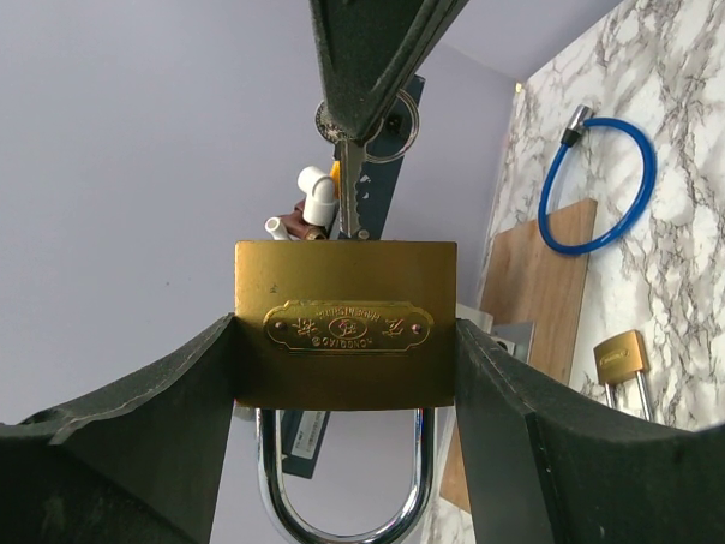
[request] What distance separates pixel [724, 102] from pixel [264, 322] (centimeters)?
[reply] 58.0
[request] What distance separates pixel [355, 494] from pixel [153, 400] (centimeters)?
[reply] 72.8
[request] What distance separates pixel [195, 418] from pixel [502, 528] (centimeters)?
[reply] 6.7
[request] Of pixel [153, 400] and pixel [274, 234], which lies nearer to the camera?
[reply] pixel [153, 400]
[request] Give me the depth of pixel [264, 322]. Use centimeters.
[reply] 13.6
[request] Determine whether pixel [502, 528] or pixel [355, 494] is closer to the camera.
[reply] pixel [502, 528]
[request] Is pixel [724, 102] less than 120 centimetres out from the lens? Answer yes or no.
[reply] Yes.
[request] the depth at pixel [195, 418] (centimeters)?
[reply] 10.2
